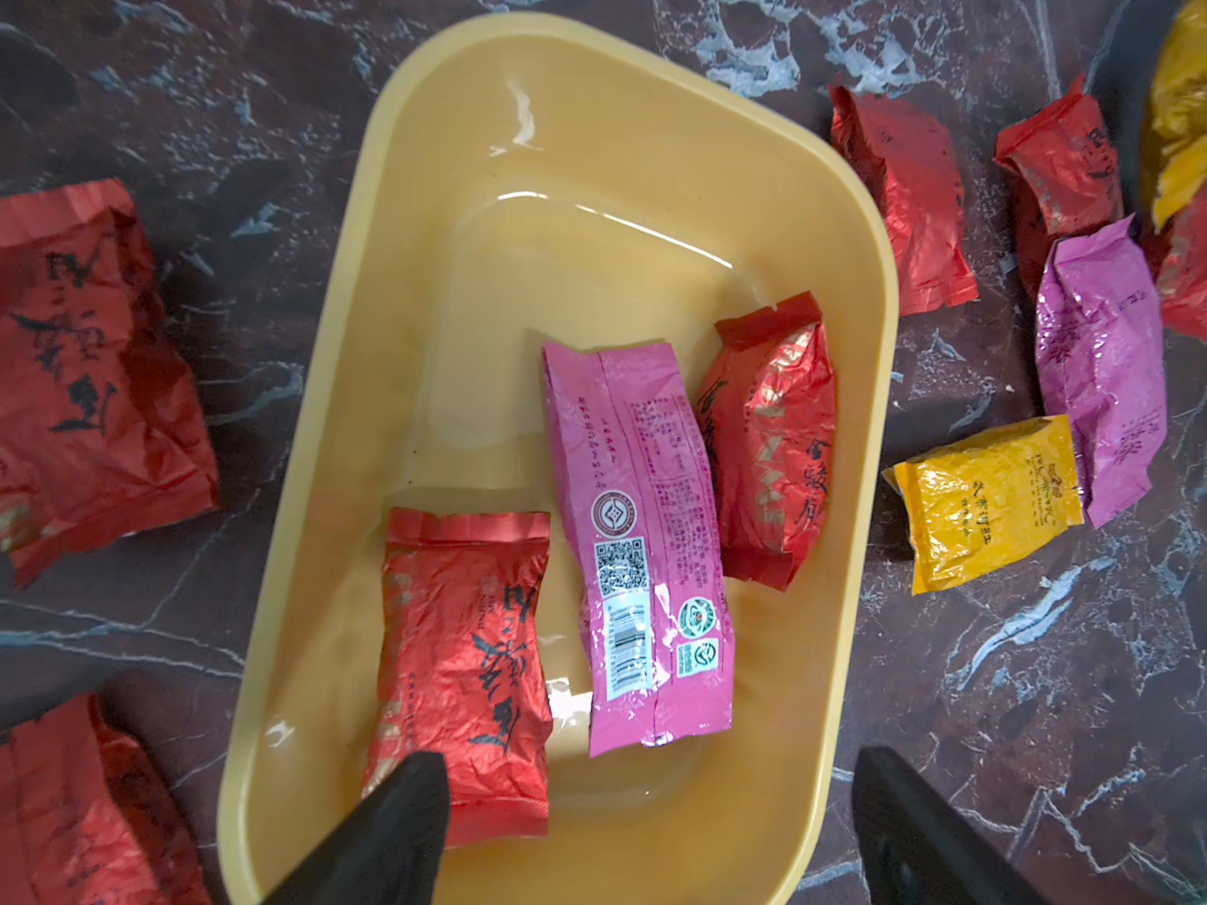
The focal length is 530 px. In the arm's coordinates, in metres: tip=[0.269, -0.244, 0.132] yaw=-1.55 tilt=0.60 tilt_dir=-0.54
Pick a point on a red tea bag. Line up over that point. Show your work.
Red tea bag: at (463, 701)
Where the gripper would land: (548, 621)
Error right in the picture ~ -0.030 m
Error up in the picture ~ -0.013 m
Picture right, in the arm's axes = (cos(yaw), sin(yaw)) = (cos(-1.55), sin(-1.55)) = (0.021, -1.000)
Picture up, in the arm's axes = (-sin(yaw), cos(yaw)) = (1.000, 0.021)
Move = error right * picture right + error up * picture up = -0.030 * (0.021, -1.000) + (-0.013) * (1.000, 0.021) = (-0.014, 0.030) m
Target = tip + move = (0.269, -0.244) + (-0.014, 0.030) = (0.255, -0.214) m
Distance to move = sqrt((-0.014)**2 + 0.030**2) = 0.033 m
Lined up to begin with (within 0.02 m)? 0.033 >= 0.02, so no
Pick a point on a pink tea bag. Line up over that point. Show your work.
Pink tea bag: at (627, 441)
Where the gripper would land: (548, 621)
Error right in the picture ~ 0.024 m
Error up in the picture ~ 0.063 m
Picture right, in the arm's axes = (cos(yaw), sin(yaw)) = (cos(-1.55), sin(-1.55)) = (0.021, -1.000)
Picture up, in the arm's axes = (-sin(yaw), cos(yaw)) = (1.000, 0.021)
Move = error right * picture right + error up * picture up = 0.024 * (0.021, -1.000) + 0.063 * (1.000, 0.021) = (0.064, -0.023) m
Target = tip + move = (0.269, -0.244) + (0.064, -0.023) = (0.333, -0.267) m
Distance to move = sqrt(0.064**2 + (-0.023)**2) = 0.068 m
Lined up to begin with (within 0.02 m)? 0.068 >= 0.02, so no
